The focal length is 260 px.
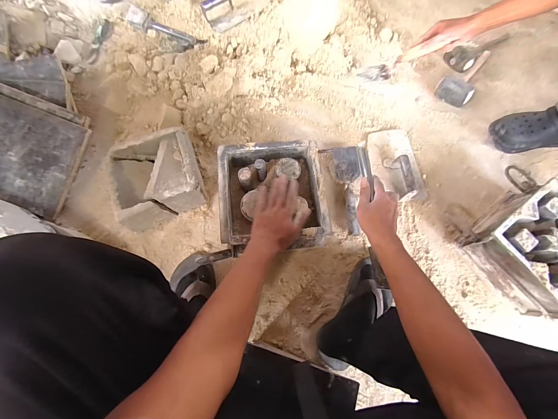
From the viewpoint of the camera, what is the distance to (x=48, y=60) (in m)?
0.70

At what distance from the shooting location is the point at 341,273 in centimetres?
65.6

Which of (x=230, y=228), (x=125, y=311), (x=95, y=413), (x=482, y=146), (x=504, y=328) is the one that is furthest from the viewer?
(x=482, y=146)

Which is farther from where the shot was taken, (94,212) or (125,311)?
(94,212)

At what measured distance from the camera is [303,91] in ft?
2.64

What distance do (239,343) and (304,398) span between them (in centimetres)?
10.3

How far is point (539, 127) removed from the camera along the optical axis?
0.70 metres

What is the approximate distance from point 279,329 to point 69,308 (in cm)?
48.4

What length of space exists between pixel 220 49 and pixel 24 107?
0.54 metres

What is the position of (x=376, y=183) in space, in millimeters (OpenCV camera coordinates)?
(202, -53, 539)

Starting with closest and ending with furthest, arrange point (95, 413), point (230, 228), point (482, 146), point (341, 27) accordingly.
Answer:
1. point (95, 413)
2. point (230, 228)
3. point (482, 146)
4. point (341, 27)

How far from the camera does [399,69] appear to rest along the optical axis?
88.2 centimetres

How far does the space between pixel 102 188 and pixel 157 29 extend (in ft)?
1.80

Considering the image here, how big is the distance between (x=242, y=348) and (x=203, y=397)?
8.1 centimetres

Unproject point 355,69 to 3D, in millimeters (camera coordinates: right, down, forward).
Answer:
(252, -461, 856)

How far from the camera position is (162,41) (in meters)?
0.86

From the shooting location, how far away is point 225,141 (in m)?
0.75

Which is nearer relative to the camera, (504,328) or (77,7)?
(504,328)

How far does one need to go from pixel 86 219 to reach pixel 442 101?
3.653 feet

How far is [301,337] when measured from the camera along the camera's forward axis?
605 mm

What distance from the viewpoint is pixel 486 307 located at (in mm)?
649

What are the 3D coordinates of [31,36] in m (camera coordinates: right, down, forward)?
(-0.783, -0.546, 0.820)

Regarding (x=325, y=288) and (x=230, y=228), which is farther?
(x=325, y=288)
